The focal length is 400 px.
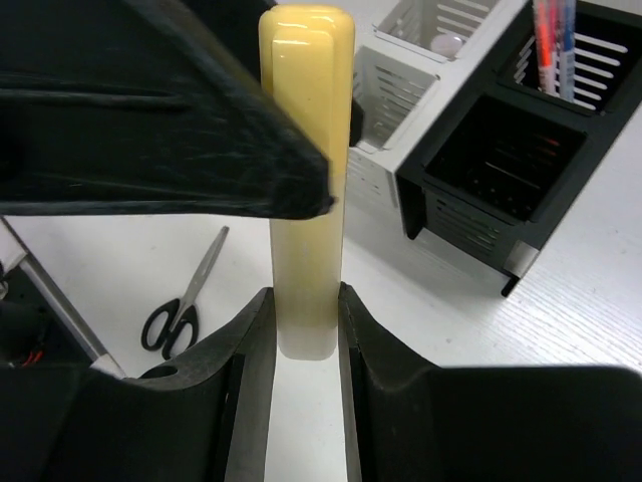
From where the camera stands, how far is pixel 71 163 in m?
0.087

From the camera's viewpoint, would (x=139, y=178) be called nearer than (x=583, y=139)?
Yes

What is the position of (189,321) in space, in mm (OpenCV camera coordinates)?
(-143, 83, 423)

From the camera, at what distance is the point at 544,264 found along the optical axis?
1.157ft

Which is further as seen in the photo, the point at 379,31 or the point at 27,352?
the point at 27,352

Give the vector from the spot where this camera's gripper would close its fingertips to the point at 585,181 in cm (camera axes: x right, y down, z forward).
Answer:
(16.7, -5.8, 9.3)

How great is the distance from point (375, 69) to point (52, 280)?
0.467 metres

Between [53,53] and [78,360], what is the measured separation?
46.0 centimetres

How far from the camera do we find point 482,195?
367 millimetres

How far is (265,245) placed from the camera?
1.425 ft

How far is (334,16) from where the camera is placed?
0.091 m

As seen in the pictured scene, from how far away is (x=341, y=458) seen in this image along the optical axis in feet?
1.122

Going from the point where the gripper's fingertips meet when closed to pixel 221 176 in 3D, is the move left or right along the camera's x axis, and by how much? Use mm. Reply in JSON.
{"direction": "left", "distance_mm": 17}

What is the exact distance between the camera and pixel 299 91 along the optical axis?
96 mm

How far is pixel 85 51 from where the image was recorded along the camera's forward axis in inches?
3.02

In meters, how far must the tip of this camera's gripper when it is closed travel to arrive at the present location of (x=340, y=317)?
0.026

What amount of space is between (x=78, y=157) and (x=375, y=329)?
7.9 centimetres

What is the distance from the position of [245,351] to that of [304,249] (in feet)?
0.142

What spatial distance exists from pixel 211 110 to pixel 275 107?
0.013 metres

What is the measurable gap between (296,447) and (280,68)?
0.345 m

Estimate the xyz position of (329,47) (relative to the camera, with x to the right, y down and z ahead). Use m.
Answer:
(0.002, -0.045, 0.091)

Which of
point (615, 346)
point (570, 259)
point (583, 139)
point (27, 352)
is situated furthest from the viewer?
point (27, 352)

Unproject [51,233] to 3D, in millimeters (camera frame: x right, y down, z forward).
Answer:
(-364, -14, 526)

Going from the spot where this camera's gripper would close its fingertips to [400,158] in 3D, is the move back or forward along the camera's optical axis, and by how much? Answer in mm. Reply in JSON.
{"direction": "forward", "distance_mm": 134}

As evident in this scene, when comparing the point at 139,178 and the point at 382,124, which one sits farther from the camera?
the point at 382,124

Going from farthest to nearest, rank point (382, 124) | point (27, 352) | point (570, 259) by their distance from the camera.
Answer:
point (27, 352)
point (382, 124)
point (570, 259)

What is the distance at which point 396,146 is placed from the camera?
286 mm
